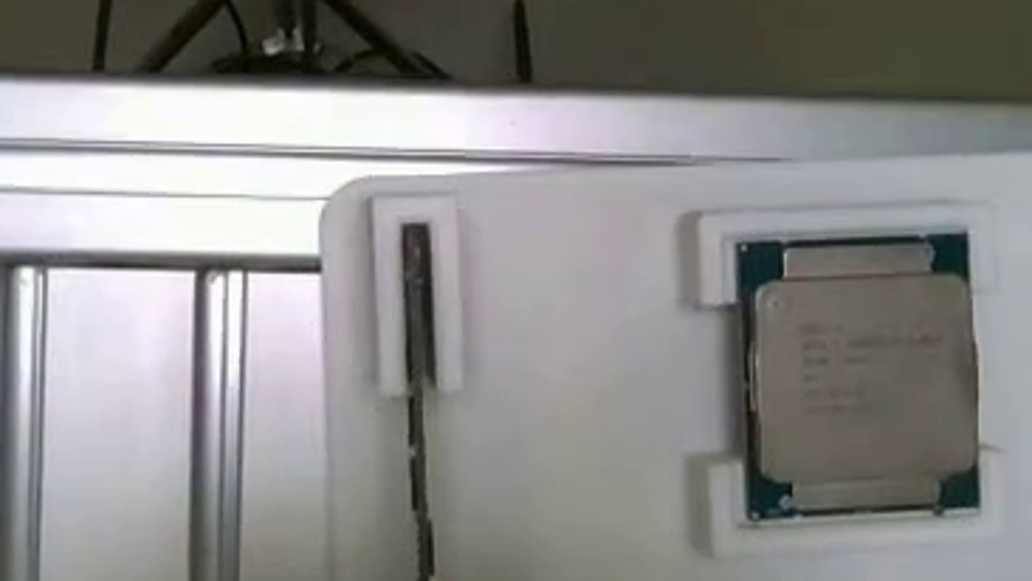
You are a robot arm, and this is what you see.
the square silver processor chip aperture needed (millimetres) ... 43
